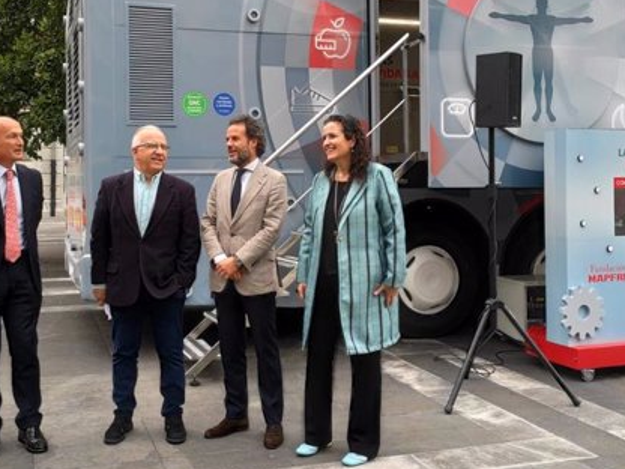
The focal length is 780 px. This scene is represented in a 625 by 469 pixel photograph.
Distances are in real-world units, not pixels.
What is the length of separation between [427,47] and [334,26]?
0.89 meters

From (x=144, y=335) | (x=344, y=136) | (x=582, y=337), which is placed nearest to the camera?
(x=344, y=136)

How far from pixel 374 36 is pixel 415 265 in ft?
6.52

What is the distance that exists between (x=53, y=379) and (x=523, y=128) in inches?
165

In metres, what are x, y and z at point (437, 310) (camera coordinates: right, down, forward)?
(1.10, 0.66, 7.09)

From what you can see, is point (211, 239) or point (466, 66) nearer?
point (211, 239)

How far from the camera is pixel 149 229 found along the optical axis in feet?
14.2

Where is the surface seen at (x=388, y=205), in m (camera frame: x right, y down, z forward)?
(0.39, -0.15, 4.09)

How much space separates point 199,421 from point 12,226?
1666 mm

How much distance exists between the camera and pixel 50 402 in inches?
207

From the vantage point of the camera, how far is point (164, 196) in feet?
14.3

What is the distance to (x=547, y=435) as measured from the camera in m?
4.69

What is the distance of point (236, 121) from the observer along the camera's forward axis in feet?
14.7

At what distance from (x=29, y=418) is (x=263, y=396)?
130 centimetres

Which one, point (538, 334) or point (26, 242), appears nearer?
point (26, 242)

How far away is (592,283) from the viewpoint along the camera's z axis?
19.5 ft

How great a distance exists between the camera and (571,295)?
585 cm

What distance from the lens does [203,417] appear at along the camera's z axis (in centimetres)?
493

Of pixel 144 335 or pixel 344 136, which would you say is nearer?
pixel 344 136

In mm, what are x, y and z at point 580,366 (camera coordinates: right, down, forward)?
(1913, 933, 5840)

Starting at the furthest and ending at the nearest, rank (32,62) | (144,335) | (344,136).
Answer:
(32,62) > (144,335) > (344,136)

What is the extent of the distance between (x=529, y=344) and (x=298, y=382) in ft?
5.45

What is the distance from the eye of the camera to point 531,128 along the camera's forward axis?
6458mm
